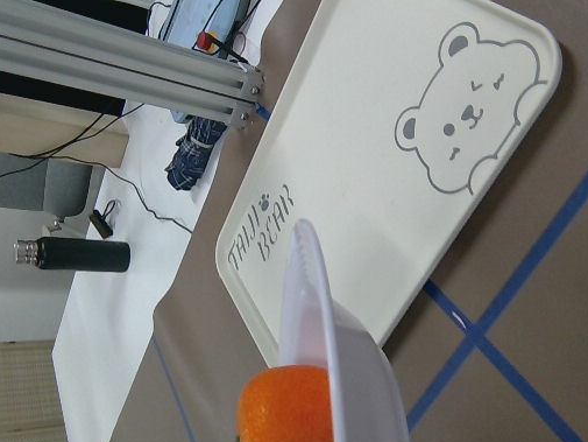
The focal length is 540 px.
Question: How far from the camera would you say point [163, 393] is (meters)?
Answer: 0.754 m

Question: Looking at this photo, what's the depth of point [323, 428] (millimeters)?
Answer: 184 mm

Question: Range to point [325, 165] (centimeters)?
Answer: 51.2 cm

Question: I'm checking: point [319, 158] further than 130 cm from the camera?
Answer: no

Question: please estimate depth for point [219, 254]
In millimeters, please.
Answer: 646 mm

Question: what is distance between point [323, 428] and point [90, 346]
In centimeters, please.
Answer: 132.0 cm

